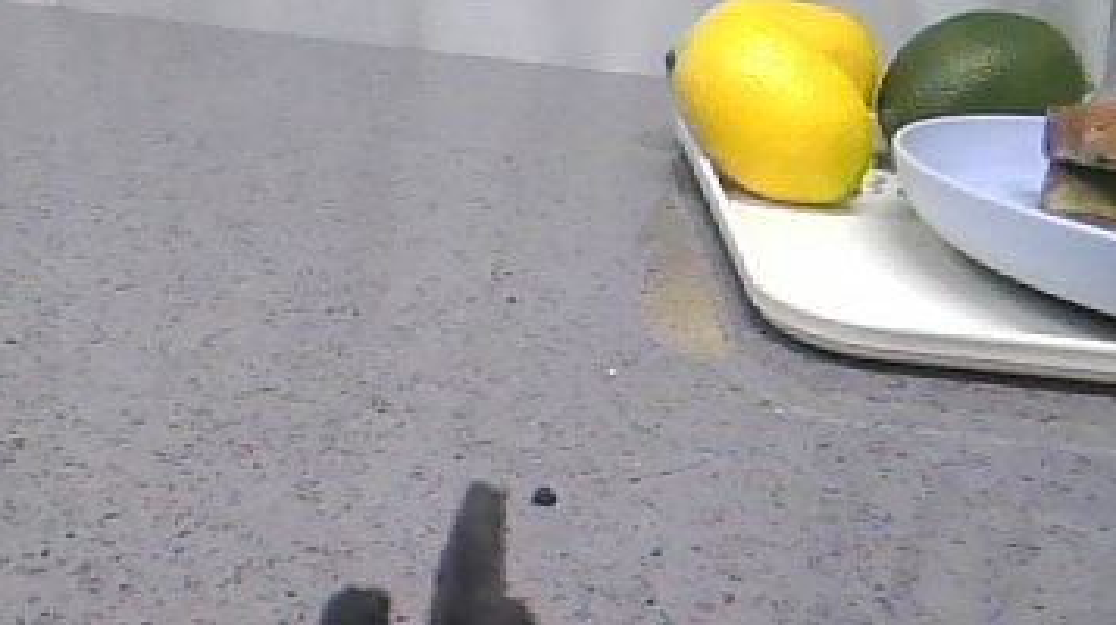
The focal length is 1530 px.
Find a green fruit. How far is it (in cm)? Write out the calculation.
Position in the image: (986, 57)
Endpoints: (883, 83), (1074, 48)
Apparent size = √((1074 − 883)² + (83 − 48)²) = 194 px
True size ≈ 7.4 cm
Distance = focal length × true size ÷ apparent size = 1530 × 7.4 ÷ 194 = 58.4 cm
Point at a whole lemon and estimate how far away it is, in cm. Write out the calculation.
Position in the image: (776, 114)
Endpoints: (685, 39), (858, 183)
Apparent size = √((858 − 685)² + (183 − 39)²) = 225 px
True size ≈ 8.4 cm
Distance = focal length × true size ÷ apparent size = 1530 × 8.4 ÷ 225 = 57.1 cm
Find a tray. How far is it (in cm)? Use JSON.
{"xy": [854, 276], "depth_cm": 50.0}
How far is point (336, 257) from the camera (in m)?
0.47
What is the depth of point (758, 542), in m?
0.33
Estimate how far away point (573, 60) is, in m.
0.77
